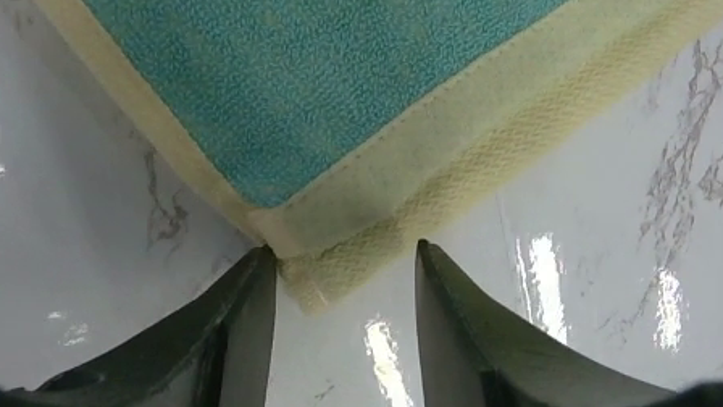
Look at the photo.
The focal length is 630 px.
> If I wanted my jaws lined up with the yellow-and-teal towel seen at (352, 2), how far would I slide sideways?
Something like 0.1 in right.
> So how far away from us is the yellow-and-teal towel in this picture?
That's 5.3 in.
